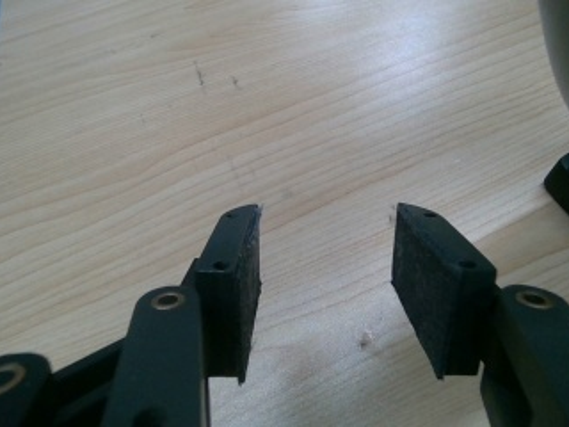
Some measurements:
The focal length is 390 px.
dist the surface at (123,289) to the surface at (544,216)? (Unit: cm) ~19.1 cm
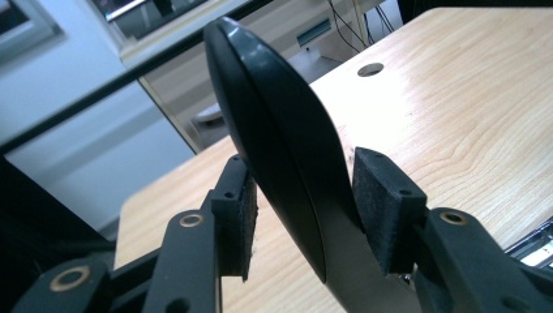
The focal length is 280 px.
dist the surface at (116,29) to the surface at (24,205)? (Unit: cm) ~106.9 cm
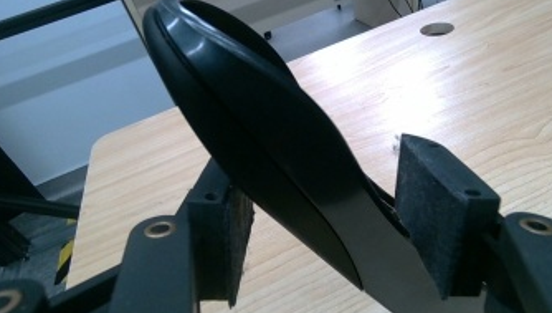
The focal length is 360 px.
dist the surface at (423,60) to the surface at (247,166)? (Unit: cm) ~47.3 cm
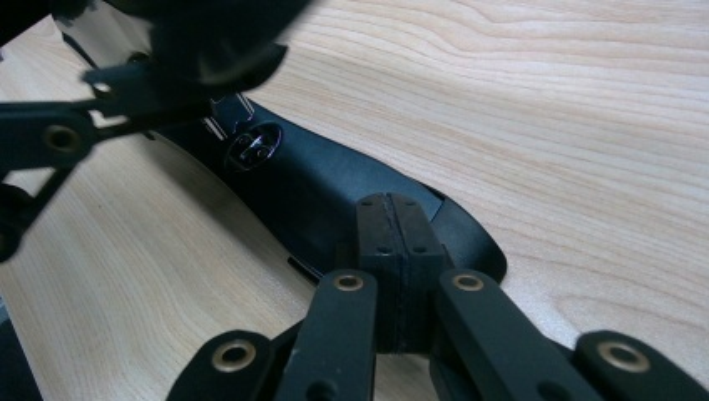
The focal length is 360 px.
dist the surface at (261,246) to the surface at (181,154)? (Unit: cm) ~8.3 cm
